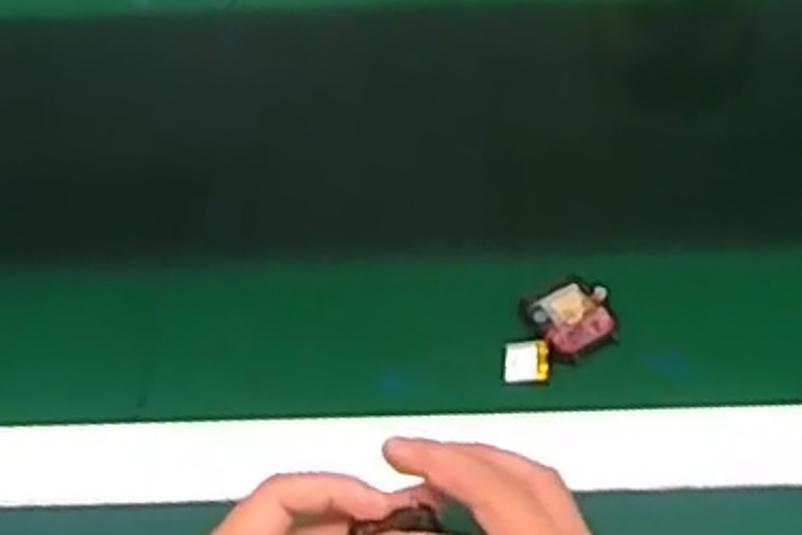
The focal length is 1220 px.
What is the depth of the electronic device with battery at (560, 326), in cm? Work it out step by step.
Edge pixels: (507, 344), (610, 344)
True size ≈ 5.1 cm
Size in pixels = 610 − 507 = 103 px
Depth = focal length × true size / size in pixels = 1220 × 5.1 / 103 = 60.4 cm
